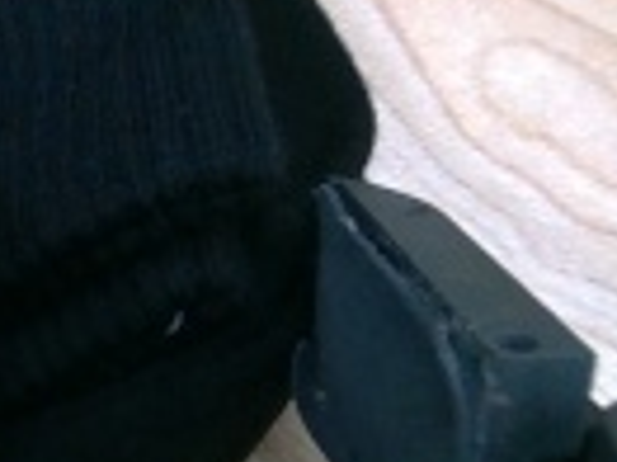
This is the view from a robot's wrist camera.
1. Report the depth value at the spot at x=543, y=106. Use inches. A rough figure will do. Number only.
5
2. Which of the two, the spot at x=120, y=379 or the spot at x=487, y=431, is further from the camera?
spot at x=120, y=379
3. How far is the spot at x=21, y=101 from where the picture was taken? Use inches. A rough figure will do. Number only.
4
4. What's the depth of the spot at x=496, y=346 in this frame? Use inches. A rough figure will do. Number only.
3
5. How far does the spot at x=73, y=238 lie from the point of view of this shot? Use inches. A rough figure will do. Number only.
4
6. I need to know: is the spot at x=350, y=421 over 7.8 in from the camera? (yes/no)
no
